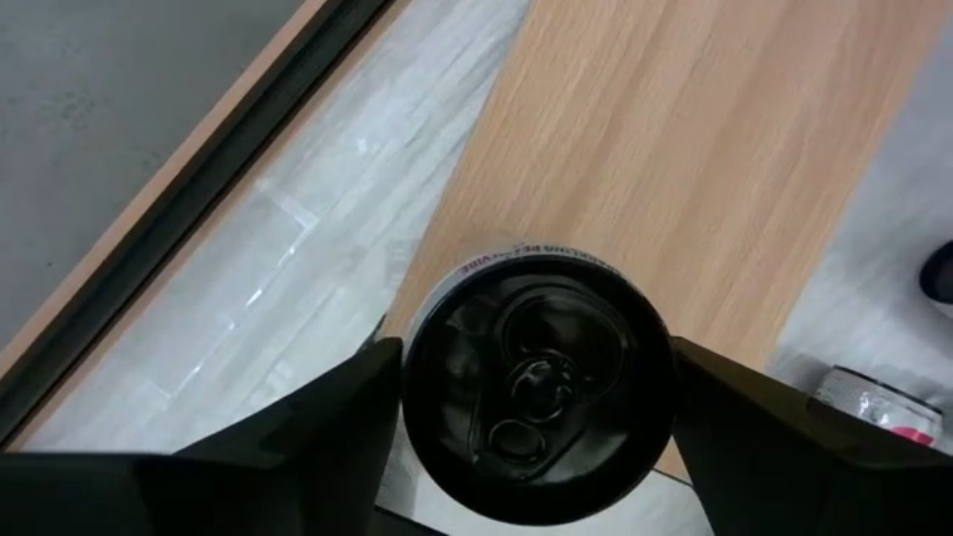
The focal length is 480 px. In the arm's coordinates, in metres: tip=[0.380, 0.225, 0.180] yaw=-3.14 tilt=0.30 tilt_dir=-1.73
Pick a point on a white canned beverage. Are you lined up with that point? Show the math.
White canned beverage: at (538, 395)
Going straight down, the gripper lands at: (525, 356)
Error right in the picture: about 0.000 m
Error up in the picture: about -0.004 m
Picture right, in the arm's axes = (cos(yaw), sin(yaw)) = (cos(-3.14), sin(-3.14)) = (-1.000, -0.002)
Picture up, in the arm's axes = (-sin(yaw), cos(yaw)) = (0.002, -1.000)
Move = error right * picture right + error up * picture up = 0.000 * (-1.000, -0.002) + (-0.004) * (0.002, -1.000) = (0.000, 0.004) m
New position = tip + move = (0.380, 0.225) + (0.000, 0.004) = (0.380, 0.229) m
Distance to move = sqrt(0.000^2 + 0.004^2) = 0.004 m
Lined up (within 0.02 m)? 0.004 < 0.02, so yes
